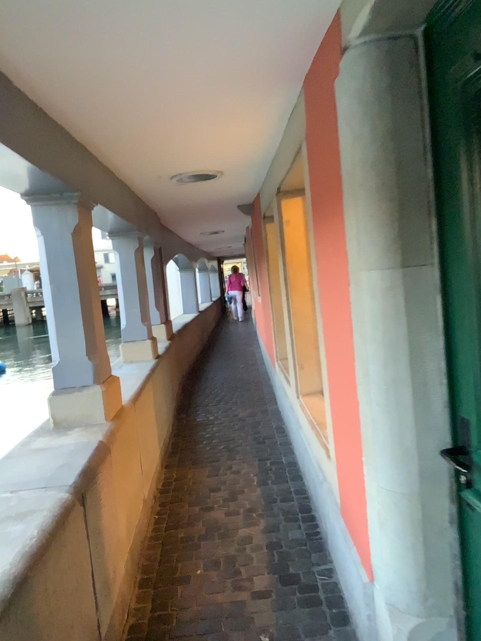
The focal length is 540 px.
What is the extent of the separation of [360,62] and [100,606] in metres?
1.95

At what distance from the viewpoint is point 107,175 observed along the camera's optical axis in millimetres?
3217

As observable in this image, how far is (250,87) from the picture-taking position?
202 centimetres

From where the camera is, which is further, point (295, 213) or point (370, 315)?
point (295, 213)

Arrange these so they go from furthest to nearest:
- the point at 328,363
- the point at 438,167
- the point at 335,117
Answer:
the point at 328,363, the point at 335,117, the point at 438,167

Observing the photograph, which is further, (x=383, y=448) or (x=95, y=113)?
(x=95, y=113)

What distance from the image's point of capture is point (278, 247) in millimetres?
3619

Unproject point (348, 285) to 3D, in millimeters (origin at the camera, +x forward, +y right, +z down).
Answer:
(1567, 318, -82)

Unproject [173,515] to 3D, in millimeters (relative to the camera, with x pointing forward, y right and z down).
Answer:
(3109, -386, 1175)

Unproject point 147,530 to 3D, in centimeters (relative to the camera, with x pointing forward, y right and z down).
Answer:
(290, -50, 118)

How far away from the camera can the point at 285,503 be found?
10.2 ft

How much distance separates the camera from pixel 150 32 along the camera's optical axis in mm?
1472

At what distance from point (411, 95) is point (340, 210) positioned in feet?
1.41

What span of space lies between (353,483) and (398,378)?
416 millimetres

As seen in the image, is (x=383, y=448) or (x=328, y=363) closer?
(x=383, y=448)

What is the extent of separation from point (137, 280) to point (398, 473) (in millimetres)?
3484

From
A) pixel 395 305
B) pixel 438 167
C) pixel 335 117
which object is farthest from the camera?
pixel 335 117

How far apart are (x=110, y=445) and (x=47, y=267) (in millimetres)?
926

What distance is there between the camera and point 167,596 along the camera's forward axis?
2354mm

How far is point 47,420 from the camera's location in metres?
2.64

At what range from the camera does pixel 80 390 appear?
104 inches

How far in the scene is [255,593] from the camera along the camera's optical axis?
7.60 feet

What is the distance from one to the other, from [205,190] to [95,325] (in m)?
2.01
